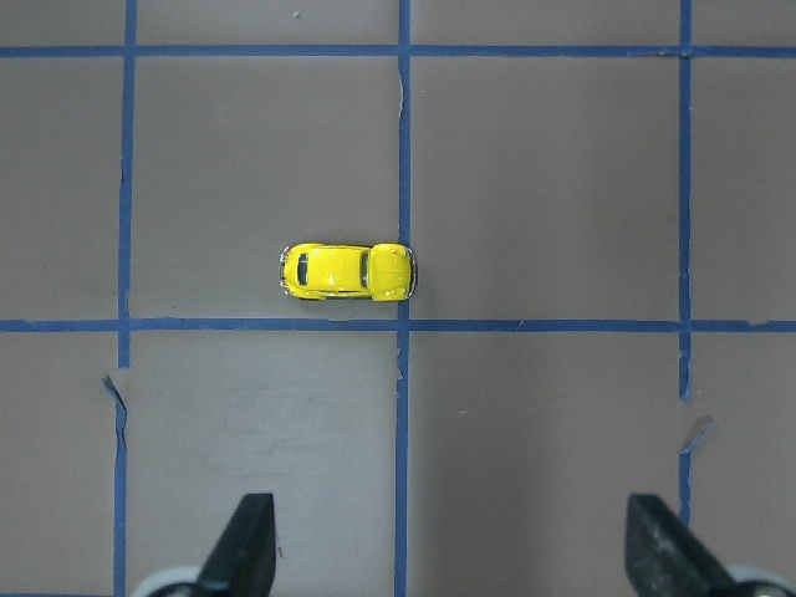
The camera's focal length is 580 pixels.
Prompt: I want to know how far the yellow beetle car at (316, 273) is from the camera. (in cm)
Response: 46 cm

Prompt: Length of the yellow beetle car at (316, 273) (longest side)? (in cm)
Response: 11 cm

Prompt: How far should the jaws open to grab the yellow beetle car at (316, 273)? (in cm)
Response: 4 cm

